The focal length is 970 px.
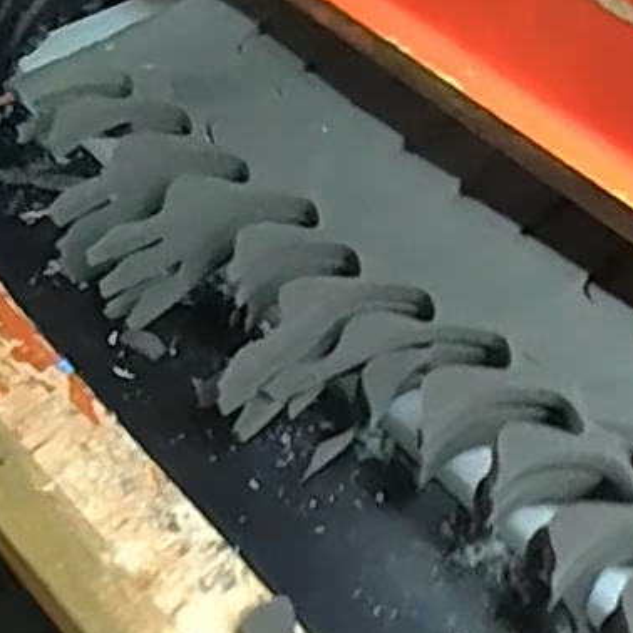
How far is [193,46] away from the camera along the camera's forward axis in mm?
752

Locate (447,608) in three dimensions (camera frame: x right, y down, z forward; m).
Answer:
(0.079, 0.176, 0.574)

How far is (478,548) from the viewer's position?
600 mm

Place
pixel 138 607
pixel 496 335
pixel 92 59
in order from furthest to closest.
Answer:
pixel 92 59 → pixel 496 335 → pixel 138 607

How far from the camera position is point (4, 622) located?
33.97 inches

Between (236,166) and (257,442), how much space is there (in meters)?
0.190

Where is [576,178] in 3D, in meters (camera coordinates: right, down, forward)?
(0.158, -0.083, 0.592)

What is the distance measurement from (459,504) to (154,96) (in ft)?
1.205

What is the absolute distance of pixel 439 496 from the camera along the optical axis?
2.059 ft

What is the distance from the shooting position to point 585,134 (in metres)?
0.592

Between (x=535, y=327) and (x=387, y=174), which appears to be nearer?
(x=535, y=327)

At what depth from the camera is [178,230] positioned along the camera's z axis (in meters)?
0.654

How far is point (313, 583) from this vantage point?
22.74 inches

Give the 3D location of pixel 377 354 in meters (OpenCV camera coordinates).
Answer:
(0.038, 0.024, 0.603)

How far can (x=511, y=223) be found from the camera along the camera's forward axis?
0.655 metres

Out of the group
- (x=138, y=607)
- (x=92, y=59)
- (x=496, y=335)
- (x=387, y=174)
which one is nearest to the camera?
(x=138, y=607)

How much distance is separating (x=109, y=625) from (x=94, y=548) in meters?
0.047

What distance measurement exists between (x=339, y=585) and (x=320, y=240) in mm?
217

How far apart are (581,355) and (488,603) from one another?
16.0 centimetres

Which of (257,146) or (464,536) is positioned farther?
(257,146)

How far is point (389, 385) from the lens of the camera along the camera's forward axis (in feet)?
1.976

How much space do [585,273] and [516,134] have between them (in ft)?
0.330

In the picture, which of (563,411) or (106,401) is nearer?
(563,411)
